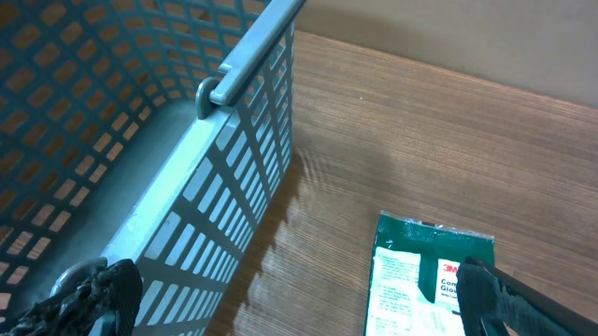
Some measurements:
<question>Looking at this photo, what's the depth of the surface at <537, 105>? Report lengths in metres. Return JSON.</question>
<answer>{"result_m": 0.45}</answer>
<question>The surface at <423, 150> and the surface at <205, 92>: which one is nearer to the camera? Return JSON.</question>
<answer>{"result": "surface at <205, 92>"}</answer>
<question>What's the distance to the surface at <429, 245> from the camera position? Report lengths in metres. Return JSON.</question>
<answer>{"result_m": 0.37}</answer>
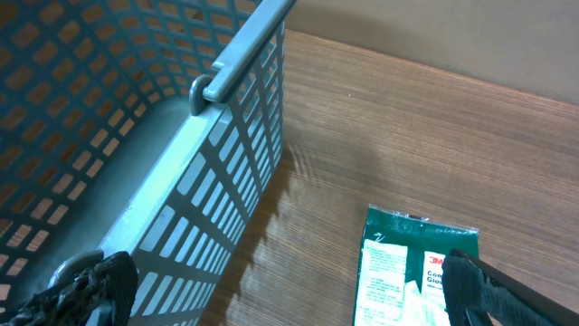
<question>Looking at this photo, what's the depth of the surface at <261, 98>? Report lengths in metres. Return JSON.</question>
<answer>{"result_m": 0.24}</answer>
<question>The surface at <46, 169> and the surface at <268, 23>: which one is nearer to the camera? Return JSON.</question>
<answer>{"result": "surface at <268, 23>"}</answer>
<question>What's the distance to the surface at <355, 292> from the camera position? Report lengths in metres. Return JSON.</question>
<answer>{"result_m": 0.35}</answer>
